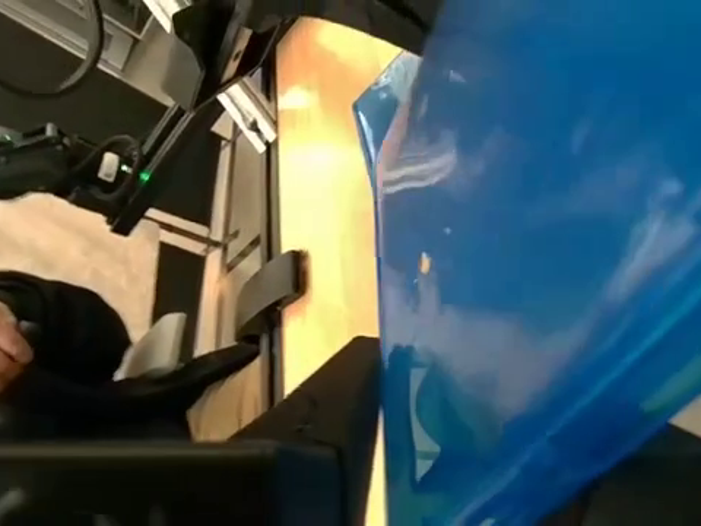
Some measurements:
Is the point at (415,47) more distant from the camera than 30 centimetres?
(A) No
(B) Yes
A
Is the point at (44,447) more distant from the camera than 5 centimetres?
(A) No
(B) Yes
A
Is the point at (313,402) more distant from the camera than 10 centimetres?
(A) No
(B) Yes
A
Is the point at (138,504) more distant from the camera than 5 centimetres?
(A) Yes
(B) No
B
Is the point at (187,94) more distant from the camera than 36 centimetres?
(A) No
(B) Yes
A
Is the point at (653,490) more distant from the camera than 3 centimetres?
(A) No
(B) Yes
B
